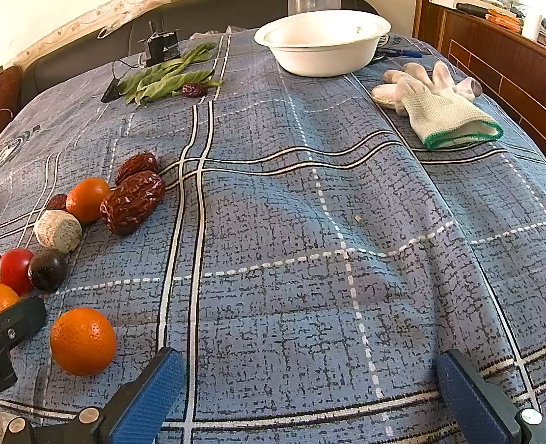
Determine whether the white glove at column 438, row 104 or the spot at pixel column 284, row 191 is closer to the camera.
The spot at pixel column 284, row 191.
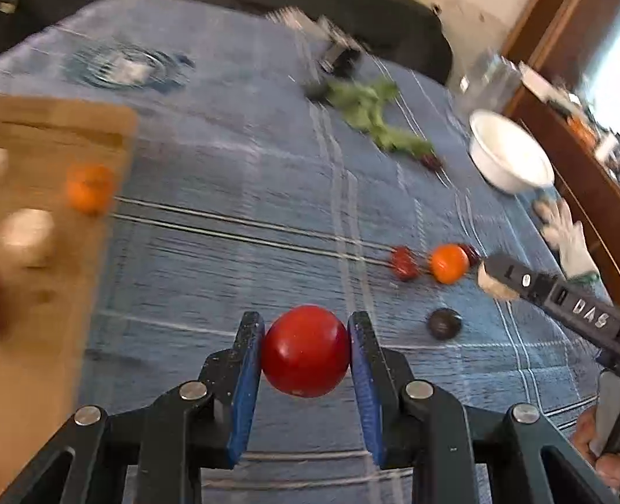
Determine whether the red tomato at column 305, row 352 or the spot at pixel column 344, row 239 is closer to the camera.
The red tomato at column 305, row 352.
